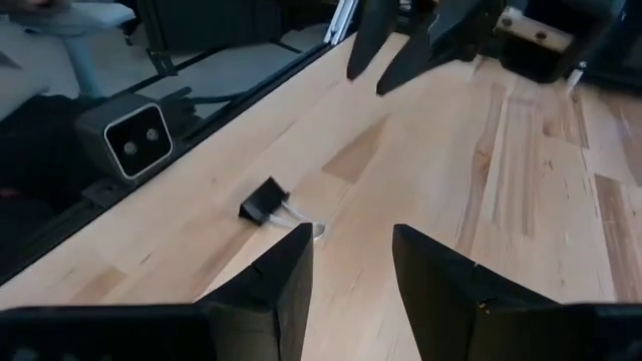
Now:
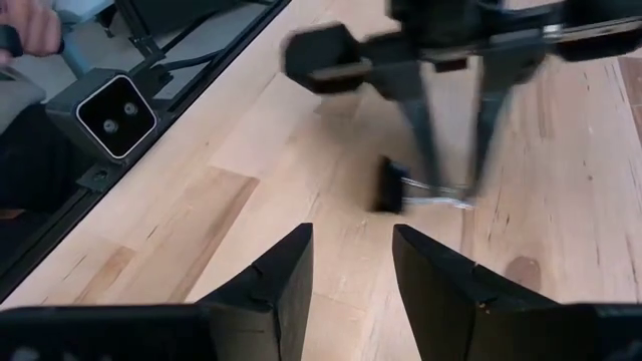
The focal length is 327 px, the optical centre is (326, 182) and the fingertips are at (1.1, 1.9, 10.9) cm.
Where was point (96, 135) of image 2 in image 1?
[116, 155]
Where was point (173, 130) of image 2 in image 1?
[184, 159]
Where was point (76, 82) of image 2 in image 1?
[104, 99]
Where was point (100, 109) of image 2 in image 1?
[126, 132]
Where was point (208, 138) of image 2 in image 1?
[216, 175]
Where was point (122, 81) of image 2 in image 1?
[153, 110]
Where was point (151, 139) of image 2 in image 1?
[163, 165]
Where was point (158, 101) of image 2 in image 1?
[177, 129]
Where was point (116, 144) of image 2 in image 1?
[131, 165]
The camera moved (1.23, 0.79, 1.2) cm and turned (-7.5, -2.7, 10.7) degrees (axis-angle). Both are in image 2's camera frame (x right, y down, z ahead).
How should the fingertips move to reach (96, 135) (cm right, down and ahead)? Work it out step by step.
Same point in image 1: (116, 155)
Lens distortion: small
Corrected for the turn = (116, 155) rotated by (7.5, 2.7, -10.7) degrees = (130, 151)
Parallax in x = 130 - 96 = 34 px
Pixels from centre = 130 - 326 = -196 px
Depth = (focal length × move right - pixels from centre × move ahead) / parallax = (327 × 1.23 - (-196) × 1.2) / 34 = (402.21 - (-235.2)) / 34 = 637.41 / 34 = 18.7 cm
Right of the camera = (x - centre x) × depth / focal length = (96 - 326) × 18.7 / 327 = -13.2 cm
Down from the camera = (y - centre y) × depth / focal length = (135 - 182) × 18.7 / 327 = -2.7 cm
Offset = (right, down, depth) - fingertips = (-13.2, -2.7, 18.7) - (1.1, 1.9, 10.9) = (-14.3, -4.6, 7.8) cm
Between the fingers? no
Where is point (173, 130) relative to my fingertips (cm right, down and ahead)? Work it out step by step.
Same point in image 1: (184, 159)
Lens distortion: small
Corrected for the turn = (184, 159) rotated by (7.5, 2.7, -10.7) degrees = (195, 142)
Parallax in x = 195 - 173 = 22 px
Pixels from centre = 195 - 326 = -131 px
Depth = (focal length × move right - pixels from centre × move ahead) / parallax = (327 × 1.23 - (-131) × 1.2) / 22 = (402.21 - (-157.2)) / 22 = 559.41 / 22 = 25.4 cm
Right of the camera = (x - centre x) × depth / focal length = (173 - 326) × 25.4 / 327 = -11.9 cm
Down from the camera = (y - centre y) × depth / focal length = (130 - 182) × 25.4 / 327 = -4.0 cm
Offset = (right, down, depth) - fingertips = (-11.9, -4.0, 25.4) - (1.1, 1.9, 10.9) = (-13.0, -5.9, 14.5) cm
Between the fingers? no
